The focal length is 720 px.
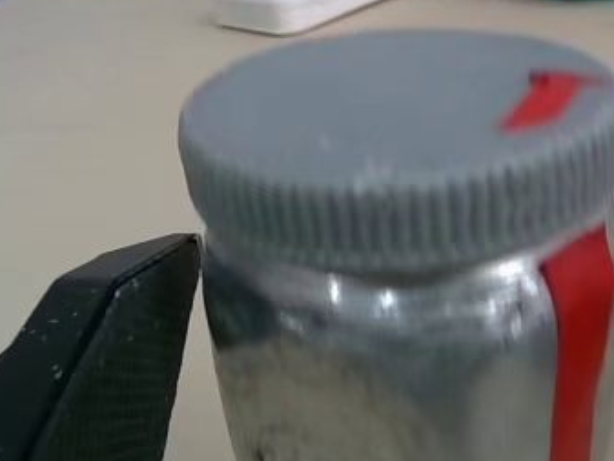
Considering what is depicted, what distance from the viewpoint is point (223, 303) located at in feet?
0.272

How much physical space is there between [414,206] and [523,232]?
0.050 ft

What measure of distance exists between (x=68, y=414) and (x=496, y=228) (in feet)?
0.144

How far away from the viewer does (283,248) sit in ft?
0.247

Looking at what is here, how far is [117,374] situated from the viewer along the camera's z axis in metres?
0.075

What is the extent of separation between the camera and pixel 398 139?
7.5 cm

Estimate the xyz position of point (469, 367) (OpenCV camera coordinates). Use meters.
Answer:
(0.016, 0.013, 0.069)

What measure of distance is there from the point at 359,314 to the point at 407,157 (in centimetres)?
1.6

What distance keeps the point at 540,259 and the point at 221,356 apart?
3.9 cm

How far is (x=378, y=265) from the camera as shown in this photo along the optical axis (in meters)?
0.071

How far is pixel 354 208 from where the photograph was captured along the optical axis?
0.226 ft

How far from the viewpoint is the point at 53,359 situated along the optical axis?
2.75 inches

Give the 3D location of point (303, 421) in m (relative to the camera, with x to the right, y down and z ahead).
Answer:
(0.000, 0.021, 0.081)

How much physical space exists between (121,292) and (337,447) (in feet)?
0.094

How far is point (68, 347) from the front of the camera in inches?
2.79

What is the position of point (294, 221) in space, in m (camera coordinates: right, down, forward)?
(-0.001, -0.001, 0.073)

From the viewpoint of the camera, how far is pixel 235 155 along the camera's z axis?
0.075 m

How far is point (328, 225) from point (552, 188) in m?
0.026
